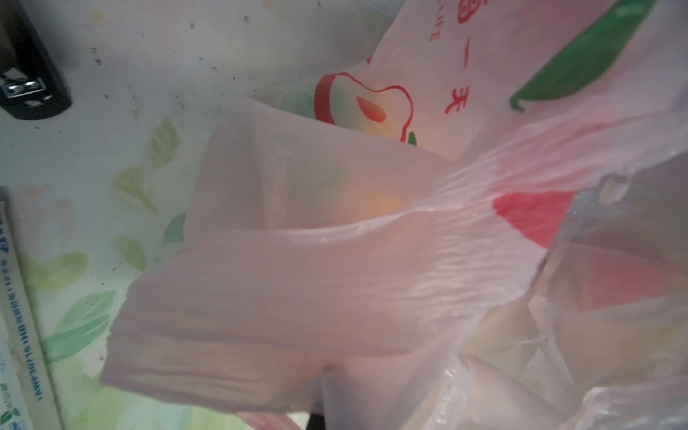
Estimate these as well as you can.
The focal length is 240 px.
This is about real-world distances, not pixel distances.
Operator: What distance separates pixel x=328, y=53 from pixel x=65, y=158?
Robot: roughly 19.2 centimetres
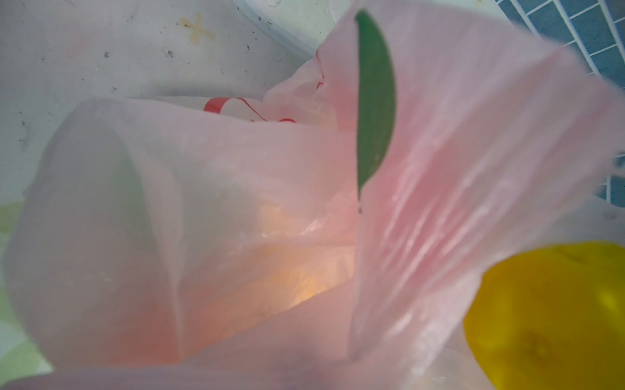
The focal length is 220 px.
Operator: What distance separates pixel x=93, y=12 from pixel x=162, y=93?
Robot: roughly 5.5 centimetres
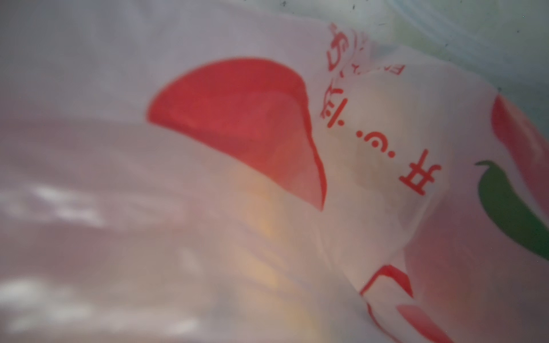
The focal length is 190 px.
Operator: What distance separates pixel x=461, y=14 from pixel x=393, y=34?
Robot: roughly 5.2 centimetres
